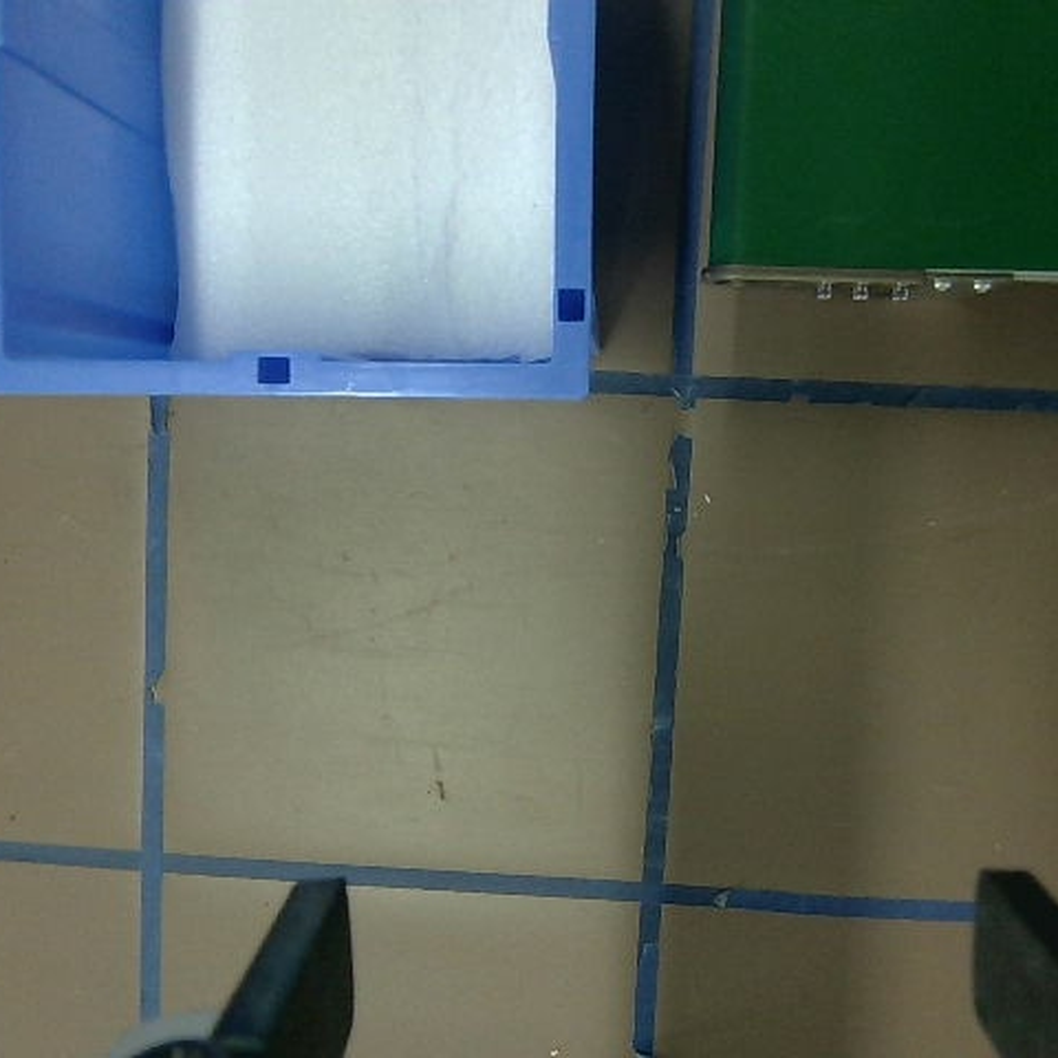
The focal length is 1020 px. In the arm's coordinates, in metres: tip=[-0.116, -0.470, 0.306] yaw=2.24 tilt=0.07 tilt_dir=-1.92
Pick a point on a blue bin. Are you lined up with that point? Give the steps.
Blue bin: at (71, 243)
Spot straight below the gripper: (632, 620)
Gap right in the image ≈ -0.200 m
Gap up in the image ≈ 0.155 m
Image right, in the arm's axes = (cos(yaw), sin(yaw)) = (cos(2.24), sin(2.24)) = (-0.620, 0.784)
Image up, in the arm's axes = (-sin(yaw), cos(yaw)) = (-0.784, -0.620)
Move = gap right × image right + gap up × image up = -0.200 × (-0.620, 0.784) + 0.155 × (-0.784, -0.620) = (0.002, -0.253) m
New position = tip + move = (-0.116, -0.470) + (0.002, -0.253) = (-0.114, -0.723) m
Length of the move = √(0.002² + (-0.253)²) = 0.253 m
Lined up (within 0.02 m)? 0.253 ≥ 0.02, so no
